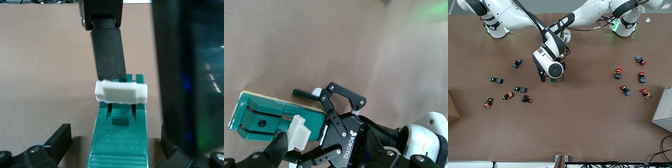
Query: fingers to the dark green load switch seen at (119, 136) how far
[centimetres]
Result: approximately 4.8 centimetres
